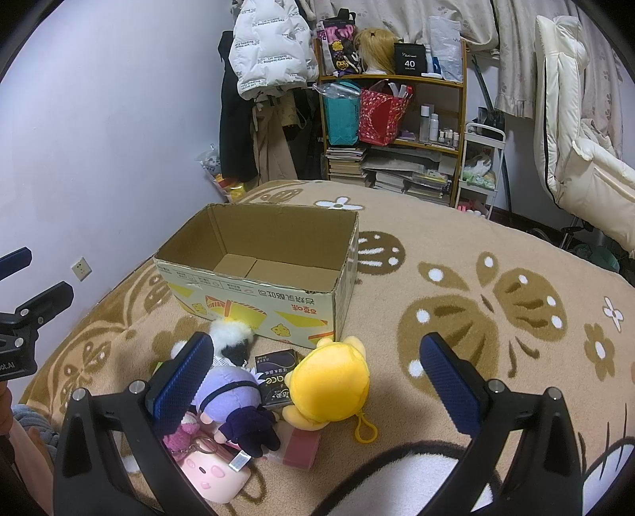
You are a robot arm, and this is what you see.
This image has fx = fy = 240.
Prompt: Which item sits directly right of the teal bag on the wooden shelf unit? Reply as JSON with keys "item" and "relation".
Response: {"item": "red patterned bag", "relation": "right of the teal bag"}

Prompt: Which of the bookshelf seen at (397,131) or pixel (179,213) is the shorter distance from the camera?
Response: The bookshelf seen at (397,131) is closest.

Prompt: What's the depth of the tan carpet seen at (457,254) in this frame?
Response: 391 mm.

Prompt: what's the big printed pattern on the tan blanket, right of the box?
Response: brown butterfly with white dots

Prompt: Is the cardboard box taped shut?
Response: No, its top is open.

